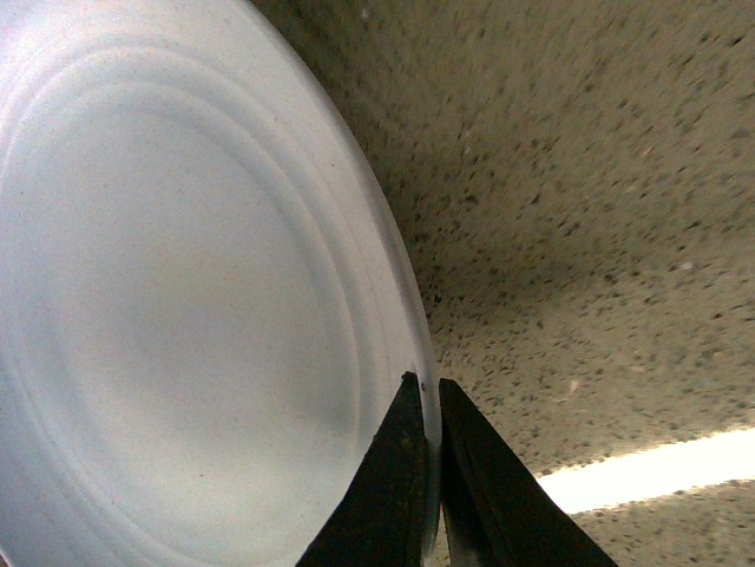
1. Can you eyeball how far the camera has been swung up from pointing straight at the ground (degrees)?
18
